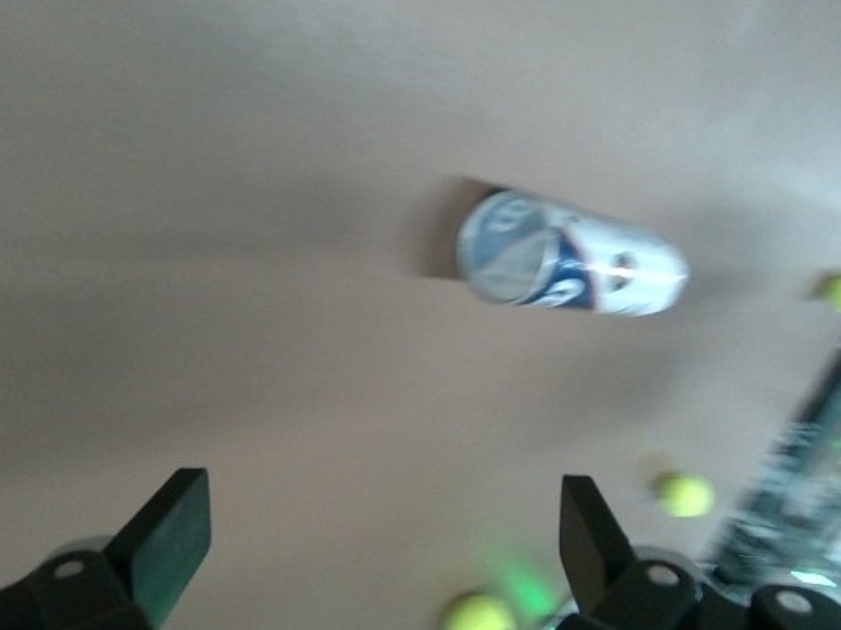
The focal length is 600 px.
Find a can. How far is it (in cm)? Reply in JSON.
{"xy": [529, 251], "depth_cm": 38.6}
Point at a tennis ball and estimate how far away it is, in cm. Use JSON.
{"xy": [477, 620], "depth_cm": 67.9}
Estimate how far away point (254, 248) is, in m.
0.32
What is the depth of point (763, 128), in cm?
63.5
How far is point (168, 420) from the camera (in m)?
0.34
